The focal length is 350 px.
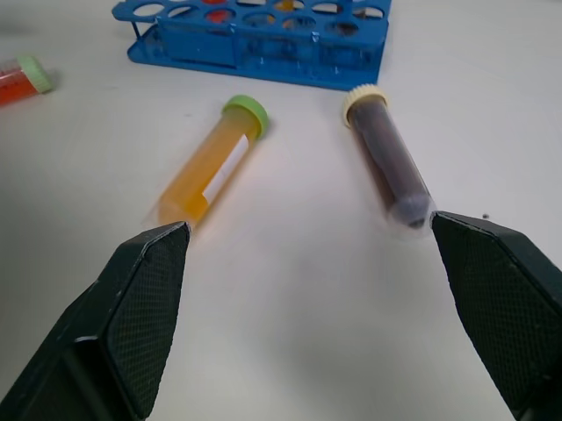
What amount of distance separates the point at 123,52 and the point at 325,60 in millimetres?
211

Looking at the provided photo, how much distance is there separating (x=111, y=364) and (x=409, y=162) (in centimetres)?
20.2

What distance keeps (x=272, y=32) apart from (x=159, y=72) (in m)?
0.121

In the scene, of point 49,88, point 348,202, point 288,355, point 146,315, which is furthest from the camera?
point 49,88

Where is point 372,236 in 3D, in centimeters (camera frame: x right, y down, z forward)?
(5.9, 1.7, 21.2)

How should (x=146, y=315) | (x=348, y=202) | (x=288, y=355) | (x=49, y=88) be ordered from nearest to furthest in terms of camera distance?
(x=146, y=315), (x=288, y=355), (x=348, y=202), (x=49, y=88)

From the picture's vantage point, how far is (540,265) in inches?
2.57

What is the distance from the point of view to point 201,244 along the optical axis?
0.692ft

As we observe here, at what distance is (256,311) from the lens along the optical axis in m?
0.184

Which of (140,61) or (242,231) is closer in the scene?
(242,231)

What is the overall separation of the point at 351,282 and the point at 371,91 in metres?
0.142

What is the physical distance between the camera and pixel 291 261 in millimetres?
202

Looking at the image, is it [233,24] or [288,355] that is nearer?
[288,355]

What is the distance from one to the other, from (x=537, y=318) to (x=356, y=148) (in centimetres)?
20.8

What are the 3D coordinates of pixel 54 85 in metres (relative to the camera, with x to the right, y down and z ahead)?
(-0.206, -0.115, 0.320)

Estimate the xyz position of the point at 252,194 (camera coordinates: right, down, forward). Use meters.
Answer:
(-0.016, -0.010, 0.233)

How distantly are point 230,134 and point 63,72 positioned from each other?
0.710 feet

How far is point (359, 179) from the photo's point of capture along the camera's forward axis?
9.47 inches

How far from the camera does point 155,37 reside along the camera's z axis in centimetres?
34.2

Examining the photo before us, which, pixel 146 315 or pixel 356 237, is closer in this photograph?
pixel 146 315

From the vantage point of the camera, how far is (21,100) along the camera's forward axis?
306 millimetres

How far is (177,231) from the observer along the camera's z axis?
0.306 ft

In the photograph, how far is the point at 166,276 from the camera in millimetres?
82
